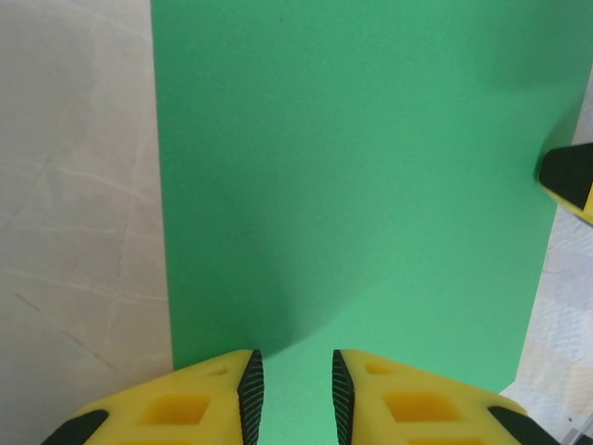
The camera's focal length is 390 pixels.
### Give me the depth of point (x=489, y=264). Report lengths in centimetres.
Estimated at 15.9 centimetres.

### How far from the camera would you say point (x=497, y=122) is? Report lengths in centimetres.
I'd say 13.3 centimetres.

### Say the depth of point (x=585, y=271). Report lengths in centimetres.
Its depth is about 24.7 centimetres.

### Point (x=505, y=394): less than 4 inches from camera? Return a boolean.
false

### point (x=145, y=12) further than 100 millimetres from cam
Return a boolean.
false

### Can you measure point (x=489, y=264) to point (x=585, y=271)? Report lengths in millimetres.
Approximately 139 millimetres.

